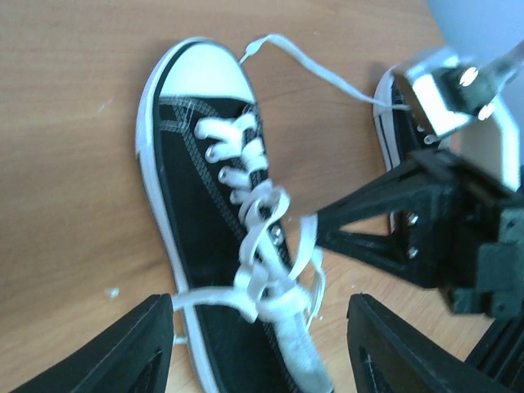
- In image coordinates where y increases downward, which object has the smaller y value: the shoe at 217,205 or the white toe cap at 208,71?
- The white toe cap
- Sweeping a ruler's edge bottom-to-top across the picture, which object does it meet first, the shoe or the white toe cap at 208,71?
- The shoe
